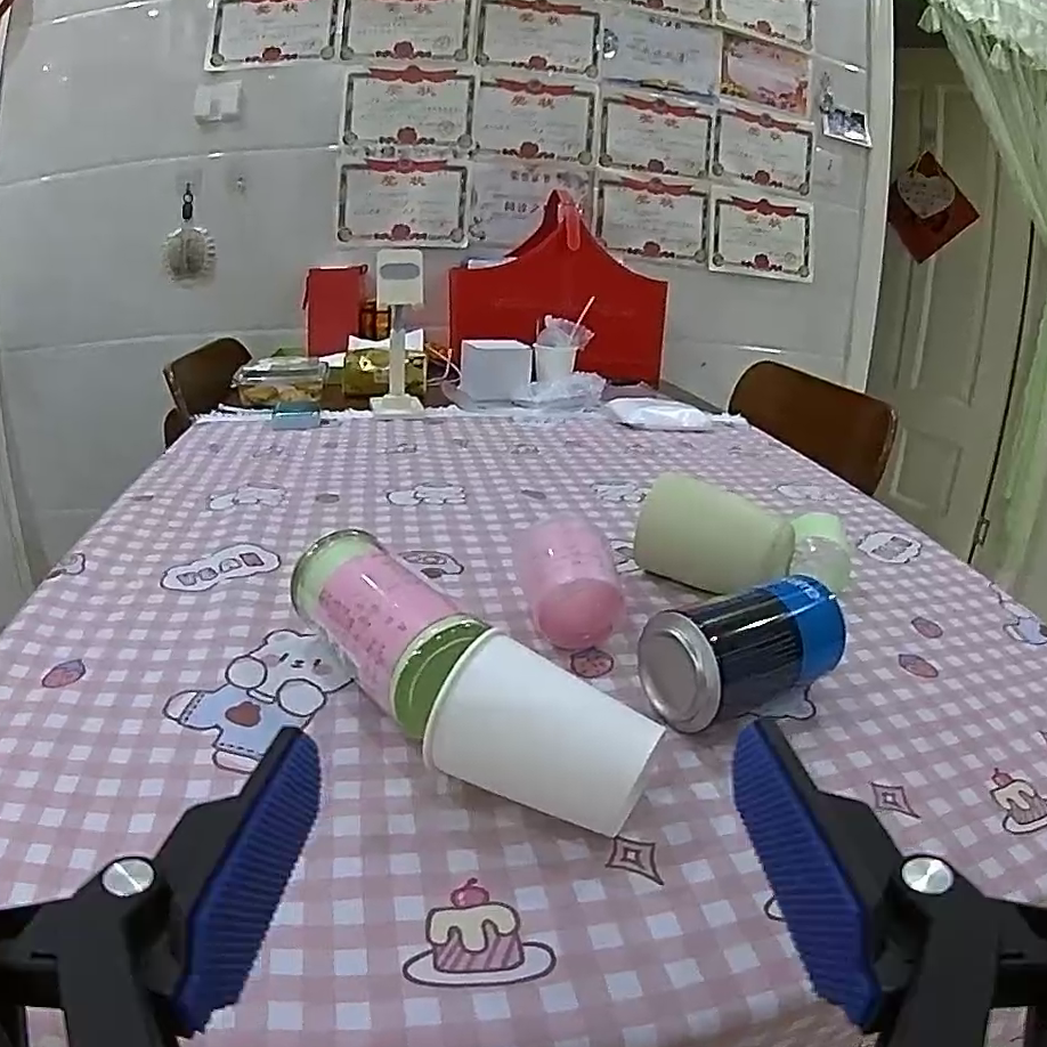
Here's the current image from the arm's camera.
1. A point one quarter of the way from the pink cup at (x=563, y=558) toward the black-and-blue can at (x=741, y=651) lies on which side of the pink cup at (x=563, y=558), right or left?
right
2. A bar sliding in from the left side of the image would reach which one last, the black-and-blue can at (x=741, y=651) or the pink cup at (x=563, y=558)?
the black-and-blue can
